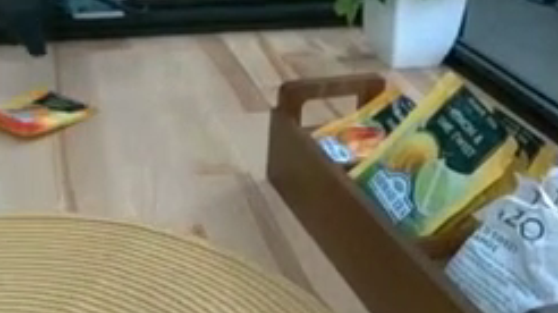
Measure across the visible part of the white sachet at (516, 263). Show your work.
True size ≈ 4.9 cm
Edge pixels: (481, 311), (556, 211)
Size in pixels = √((556 - 481)² + (311 - 211)²) = 125 px
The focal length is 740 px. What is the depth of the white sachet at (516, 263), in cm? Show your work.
Distance = focal length · true size / size in pixels = 740 · 4.9 / 125 = 29.0 cm
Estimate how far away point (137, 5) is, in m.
0.766
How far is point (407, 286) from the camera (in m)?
0.322
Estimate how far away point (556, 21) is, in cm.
380.0
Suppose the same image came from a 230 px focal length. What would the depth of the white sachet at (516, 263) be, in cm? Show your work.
Distance = focal length · true size / size in pixels = 230 · 4.9 / 125 = 9.0 cm
